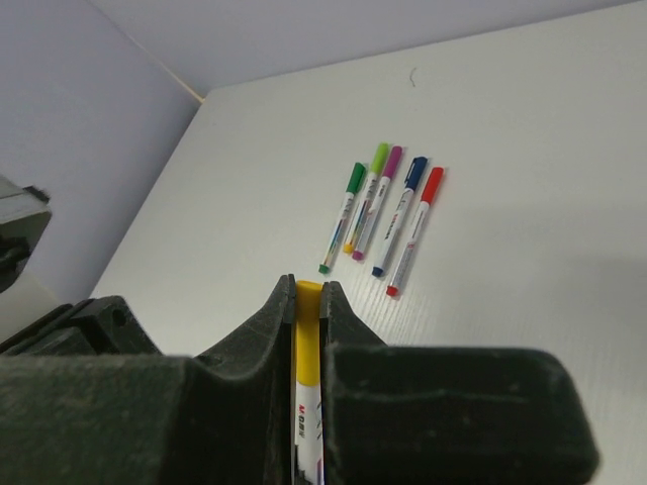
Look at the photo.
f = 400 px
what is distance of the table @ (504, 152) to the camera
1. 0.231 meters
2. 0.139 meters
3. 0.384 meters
3. 0.384 meters

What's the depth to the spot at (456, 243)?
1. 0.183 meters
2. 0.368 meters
2. 0.368 meters

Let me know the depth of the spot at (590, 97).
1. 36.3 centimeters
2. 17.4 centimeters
1. 36.3 centimeters

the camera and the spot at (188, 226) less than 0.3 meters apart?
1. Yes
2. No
2. No

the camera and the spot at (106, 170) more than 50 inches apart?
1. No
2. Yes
1. No

